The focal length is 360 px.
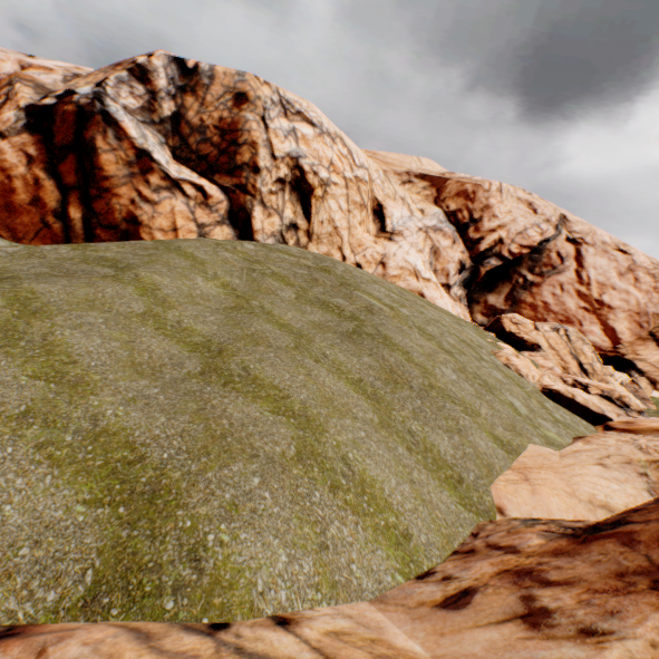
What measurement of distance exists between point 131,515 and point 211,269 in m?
11.4

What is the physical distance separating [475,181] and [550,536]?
37147 mm

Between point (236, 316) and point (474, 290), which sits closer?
point (236, 316)

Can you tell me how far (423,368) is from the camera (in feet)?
39.1

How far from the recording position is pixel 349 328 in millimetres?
12913

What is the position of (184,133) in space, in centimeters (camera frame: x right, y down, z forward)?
(-904, -1224, 2179)

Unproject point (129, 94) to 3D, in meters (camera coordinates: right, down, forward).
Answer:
(-11.82, -13.94, 20.58)

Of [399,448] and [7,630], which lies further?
[399,448]

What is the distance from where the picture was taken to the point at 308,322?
12452 mm

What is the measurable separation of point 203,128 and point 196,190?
4786 millimetres

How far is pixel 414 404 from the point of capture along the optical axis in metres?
9.90

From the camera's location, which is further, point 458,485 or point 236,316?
point 236,316

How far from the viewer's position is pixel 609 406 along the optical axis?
17381 millimetres

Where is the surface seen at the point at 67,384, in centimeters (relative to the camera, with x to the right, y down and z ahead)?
(-467, 97, 627)

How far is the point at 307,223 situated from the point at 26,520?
72.8 ft

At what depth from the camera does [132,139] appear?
1906 cm

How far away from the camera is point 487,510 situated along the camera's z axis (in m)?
7.86

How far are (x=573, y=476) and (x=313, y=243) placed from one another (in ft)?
64.7

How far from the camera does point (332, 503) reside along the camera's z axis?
541 cm

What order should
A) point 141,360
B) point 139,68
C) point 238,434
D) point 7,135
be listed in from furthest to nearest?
point 139,68 → point 7,135 → point 141,360 → point 238,434

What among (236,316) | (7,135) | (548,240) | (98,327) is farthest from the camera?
(548,240)

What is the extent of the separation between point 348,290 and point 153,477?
12.7 metres

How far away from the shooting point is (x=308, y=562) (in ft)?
14.5
